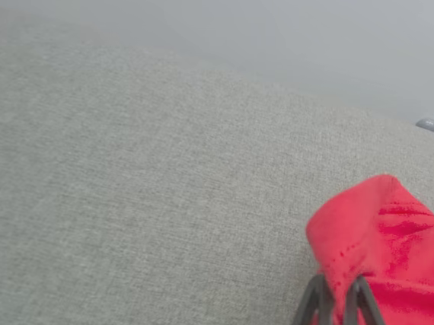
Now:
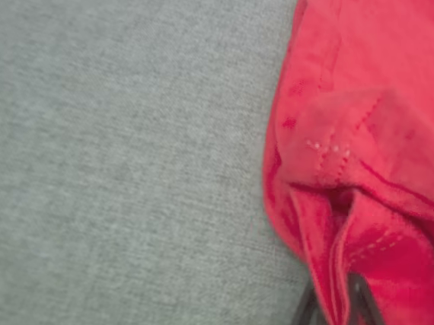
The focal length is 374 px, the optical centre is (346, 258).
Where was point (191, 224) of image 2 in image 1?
[173, 250]
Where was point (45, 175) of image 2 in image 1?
[83, 224]
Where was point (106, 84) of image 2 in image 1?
[122, 175]
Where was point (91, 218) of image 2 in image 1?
[111, 247]
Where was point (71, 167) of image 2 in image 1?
[100, 219]
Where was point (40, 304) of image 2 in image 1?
[78, 292]
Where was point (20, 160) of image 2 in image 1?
[68, 215]
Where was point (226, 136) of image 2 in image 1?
[197, 203]
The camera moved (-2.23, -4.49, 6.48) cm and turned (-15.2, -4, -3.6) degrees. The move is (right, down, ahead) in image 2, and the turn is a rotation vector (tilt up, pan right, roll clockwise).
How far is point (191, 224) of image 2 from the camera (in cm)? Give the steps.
Match in image 1: (173, 250)
Lens distortion: small
With the camera's turn undone = (173, 250) rotated by (15.2, 4, 3.6) degrees = (201, 139)
Disparity in y = 139 - 224 = -85 px
Pixels from centre = 139 - 258 = -119 px
Depth = (focal length * move down - pixels from centre * move ahead) / disparity = (374 * (-4.49) - (-119) * 6.48) / (-85) = (-1679.26 - (-771.12)) / (-85) = -908.14 / (-85) = 10.7 cm
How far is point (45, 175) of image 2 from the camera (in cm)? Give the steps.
Match in image 1: (83, 224)
Lens distortion: too large to triangulate
Estimated depth: about 10.3 cm
